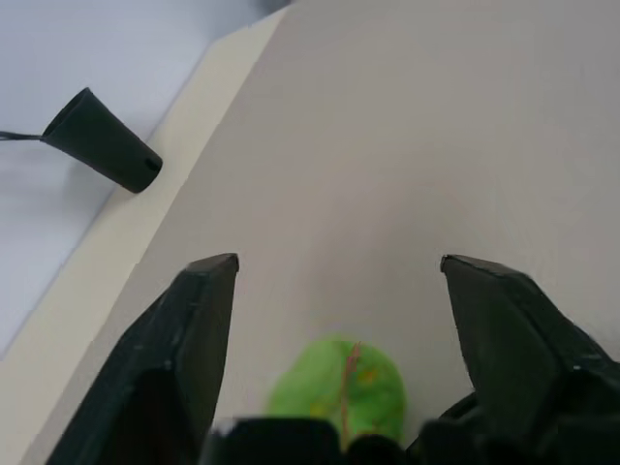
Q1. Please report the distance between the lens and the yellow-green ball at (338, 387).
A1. Approximately 0.178 m.

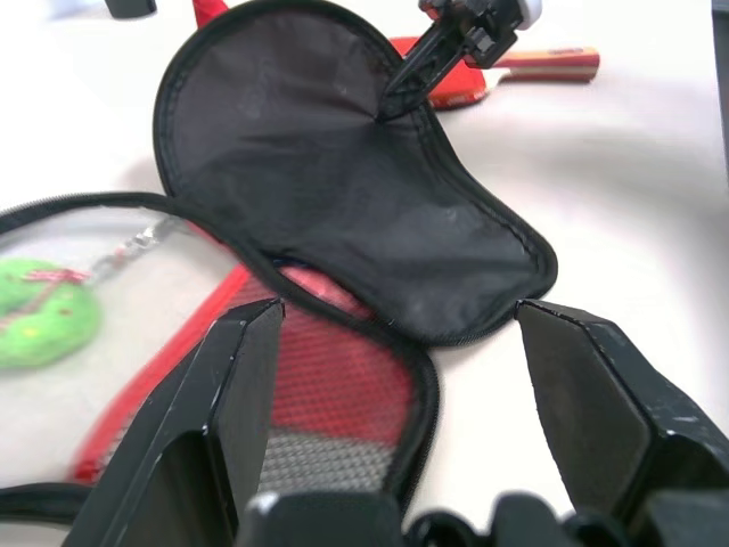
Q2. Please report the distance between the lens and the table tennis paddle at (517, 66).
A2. Approximately 0.402 m.

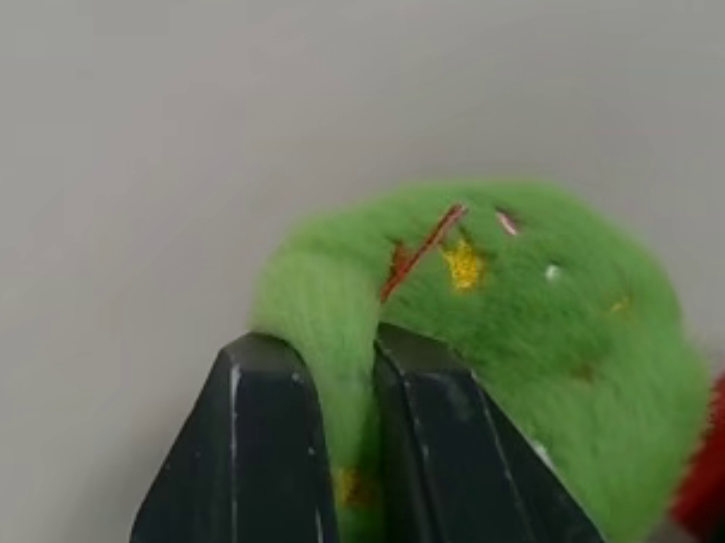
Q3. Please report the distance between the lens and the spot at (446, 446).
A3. Approximately 0.074 m.

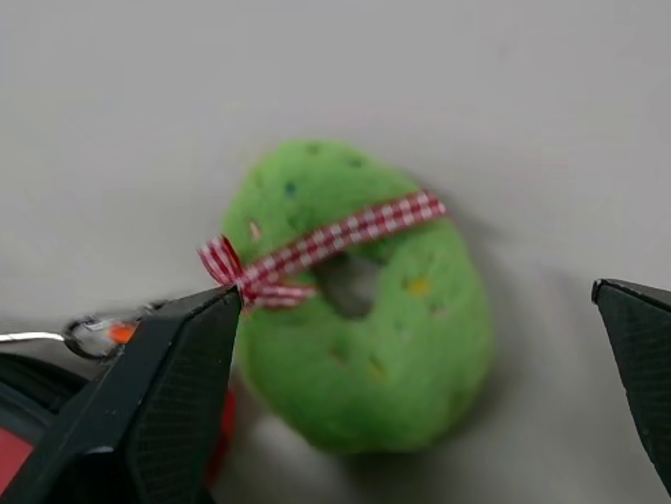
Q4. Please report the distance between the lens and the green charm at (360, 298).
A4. Approximately 0.118 m.

